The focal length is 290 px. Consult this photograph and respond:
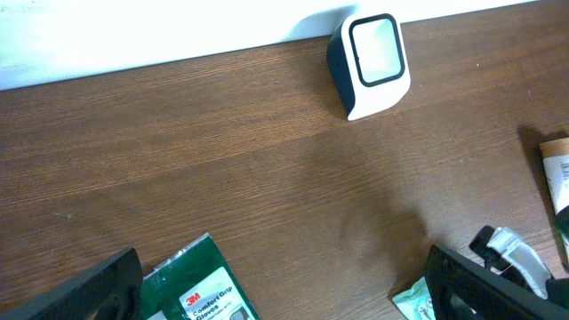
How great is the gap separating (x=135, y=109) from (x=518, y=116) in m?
0.62

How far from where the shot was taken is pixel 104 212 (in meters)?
0.35

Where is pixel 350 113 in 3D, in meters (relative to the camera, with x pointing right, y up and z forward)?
(0.093, 0.067, 0.411)

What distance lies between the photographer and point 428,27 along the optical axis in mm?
501

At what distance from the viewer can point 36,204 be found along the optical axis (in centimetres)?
33.4

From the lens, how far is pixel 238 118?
40.1 centimetres

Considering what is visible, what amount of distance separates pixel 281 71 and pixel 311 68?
0.05m

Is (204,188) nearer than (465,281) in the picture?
No

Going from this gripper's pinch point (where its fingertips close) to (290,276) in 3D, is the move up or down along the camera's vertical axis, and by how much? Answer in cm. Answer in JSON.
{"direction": "down", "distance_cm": 11.6}

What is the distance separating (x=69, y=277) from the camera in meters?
0.33

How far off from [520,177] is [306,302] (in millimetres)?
407

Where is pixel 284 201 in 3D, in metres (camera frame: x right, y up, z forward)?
(-0.002, -0.055, 0.390)

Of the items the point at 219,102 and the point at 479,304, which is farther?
the point at 219,102

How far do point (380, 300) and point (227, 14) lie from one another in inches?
16.44

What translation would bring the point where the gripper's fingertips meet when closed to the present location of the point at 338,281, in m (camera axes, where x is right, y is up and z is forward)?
(0.071, -0.127, 0.286)

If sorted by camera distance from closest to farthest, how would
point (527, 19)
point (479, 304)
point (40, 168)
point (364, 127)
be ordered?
point (479, 304), point (40, 168), point (364, 127), point (527, 19)

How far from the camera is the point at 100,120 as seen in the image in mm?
367

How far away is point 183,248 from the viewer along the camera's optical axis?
0.35 metres

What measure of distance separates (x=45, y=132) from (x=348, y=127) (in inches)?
15.68

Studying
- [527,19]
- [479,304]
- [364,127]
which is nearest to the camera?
[479,304]

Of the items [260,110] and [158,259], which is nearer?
[158,259]

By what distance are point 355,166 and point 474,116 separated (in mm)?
238

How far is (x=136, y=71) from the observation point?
388 millimetres

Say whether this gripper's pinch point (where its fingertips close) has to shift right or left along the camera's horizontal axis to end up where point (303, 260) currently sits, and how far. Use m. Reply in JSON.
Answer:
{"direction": "right", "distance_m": 0.025}

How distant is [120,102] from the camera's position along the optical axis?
1.233ft

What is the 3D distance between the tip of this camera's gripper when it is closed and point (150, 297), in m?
0.30

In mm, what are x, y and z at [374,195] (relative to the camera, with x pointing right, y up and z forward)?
(129, -50, 416)
